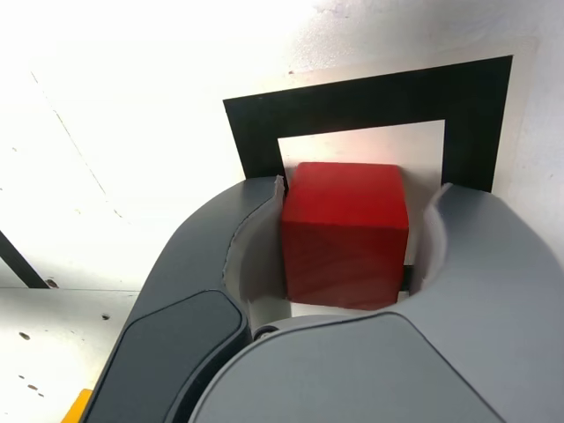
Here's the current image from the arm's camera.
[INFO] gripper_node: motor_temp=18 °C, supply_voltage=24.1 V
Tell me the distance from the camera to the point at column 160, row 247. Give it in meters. Close to 0.190 metres.
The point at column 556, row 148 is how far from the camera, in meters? Roughly 0.118 metres from the viewpoint.
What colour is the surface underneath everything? White, with dark scuffs
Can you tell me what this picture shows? A grey robot gripper has its fingers around a red cube above a white, scuffed surface marked with a black square outline.
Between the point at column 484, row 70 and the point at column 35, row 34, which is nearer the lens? The point at column 484, row 70.
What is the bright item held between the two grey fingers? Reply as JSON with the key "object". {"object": "cube"}
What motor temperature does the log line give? 18 °C
